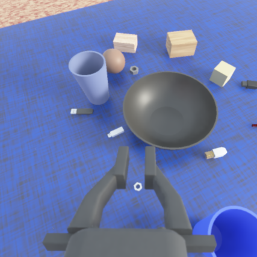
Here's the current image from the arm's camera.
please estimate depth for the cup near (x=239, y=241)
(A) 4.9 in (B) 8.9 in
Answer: (B) 8.9 in
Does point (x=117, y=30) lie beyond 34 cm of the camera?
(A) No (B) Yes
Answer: (B) Yes
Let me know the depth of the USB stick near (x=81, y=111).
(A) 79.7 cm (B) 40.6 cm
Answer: (B) 40.6 cm
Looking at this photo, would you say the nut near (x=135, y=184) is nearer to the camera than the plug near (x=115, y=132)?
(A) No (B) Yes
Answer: (B) Yes
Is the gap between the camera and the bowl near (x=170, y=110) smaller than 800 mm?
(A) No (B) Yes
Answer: (B) Yes
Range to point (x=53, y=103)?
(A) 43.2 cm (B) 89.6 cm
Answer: (A) 43.2 cm
